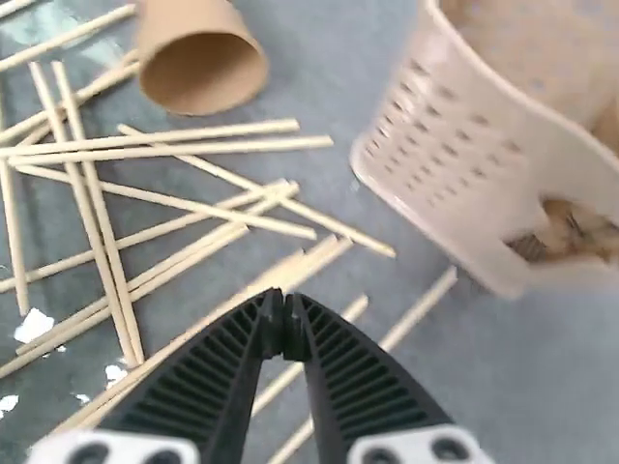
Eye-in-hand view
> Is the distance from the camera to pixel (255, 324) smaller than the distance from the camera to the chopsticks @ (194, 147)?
yes
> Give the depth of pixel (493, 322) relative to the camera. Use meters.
0.284 meters
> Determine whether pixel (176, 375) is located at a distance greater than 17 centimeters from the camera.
no
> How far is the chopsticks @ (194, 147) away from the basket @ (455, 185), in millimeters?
162 millimeters
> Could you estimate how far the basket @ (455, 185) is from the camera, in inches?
8.8 inches
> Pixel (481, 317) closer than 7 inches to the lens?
no
